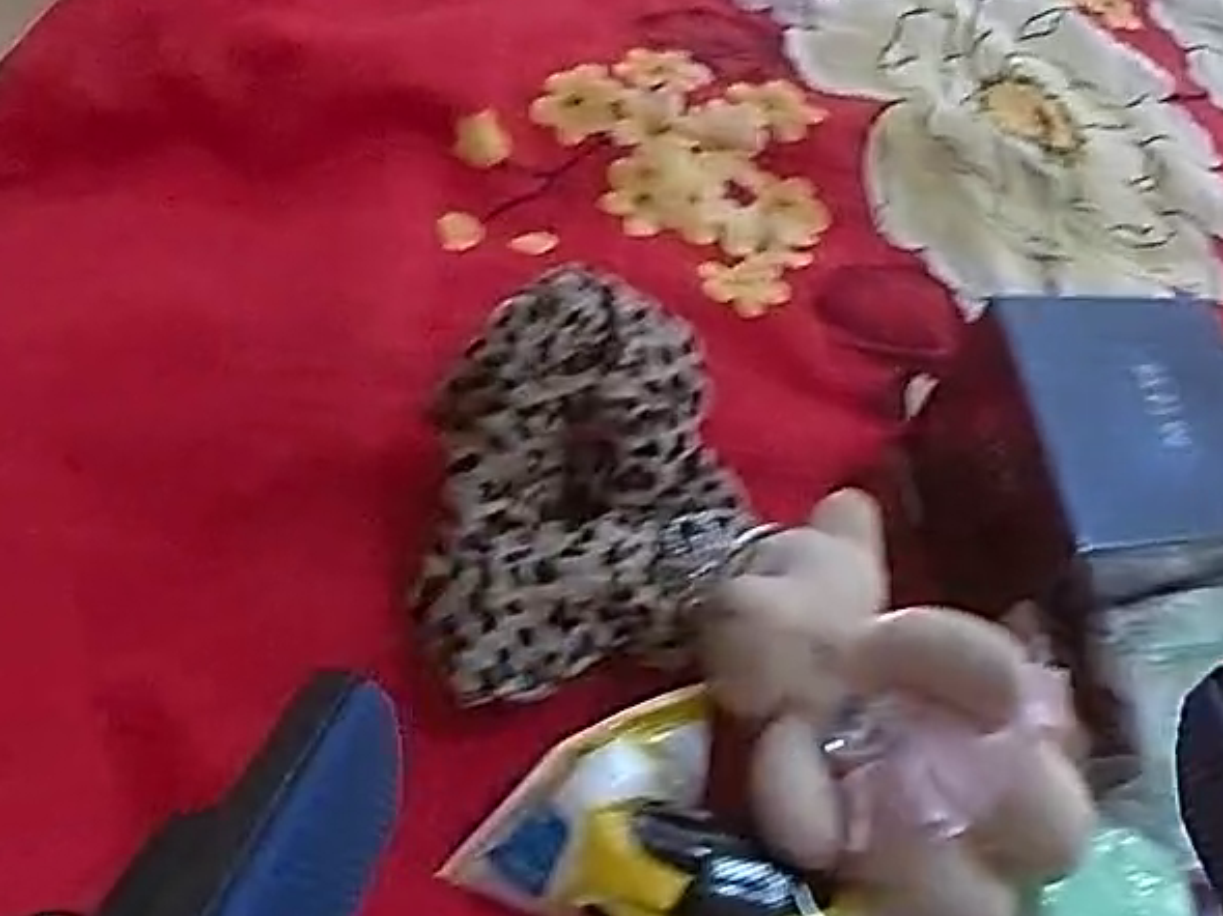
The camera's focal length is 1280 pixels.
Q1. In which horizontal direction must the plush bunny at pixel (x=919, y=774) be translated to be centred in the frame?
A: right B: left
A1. B

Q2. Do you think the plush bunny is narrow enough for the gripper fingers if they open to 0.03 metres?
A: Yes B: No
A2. B

